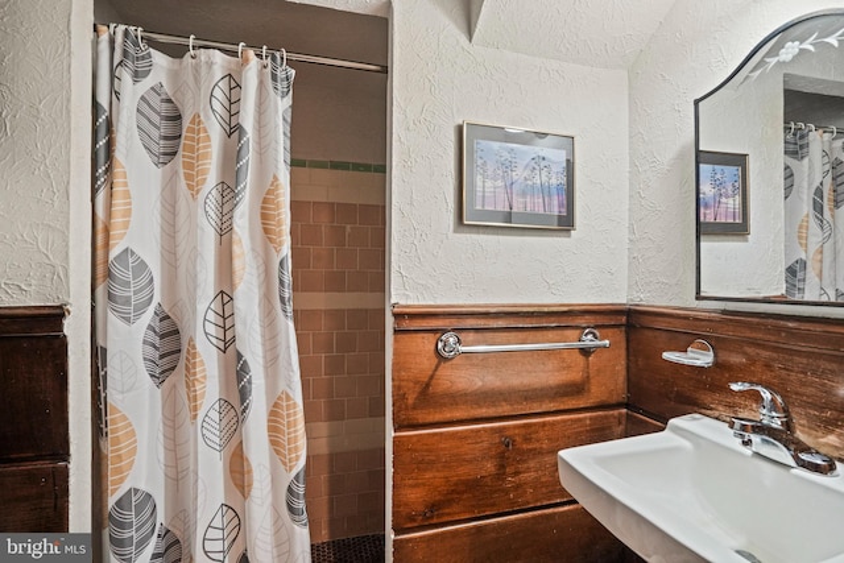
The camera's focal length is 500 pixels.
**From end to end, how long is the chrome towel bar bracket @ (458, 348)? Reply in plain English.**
At its longest, the chrome towel bar bracket @ (458, 348) measures roughly 0.52m.

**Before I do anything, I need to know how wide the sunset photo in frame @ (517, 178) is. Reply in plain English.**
The physical width of the sunset photo in frame @ (517, 178) comes out to 0.38m.

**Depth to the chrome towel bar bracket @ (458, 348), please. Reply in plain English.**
The estimated depth of the chrome towel bar bracket @ (458, 348) from the camera is 1.50m.

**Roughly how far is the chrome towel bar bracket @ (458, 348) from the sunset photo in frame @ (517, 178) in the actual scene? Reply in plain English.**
The vector from the chrome towel bar bracket @ (458, 348) to the sunset photo in frame @ (517, 178) has a length of 0.57m.

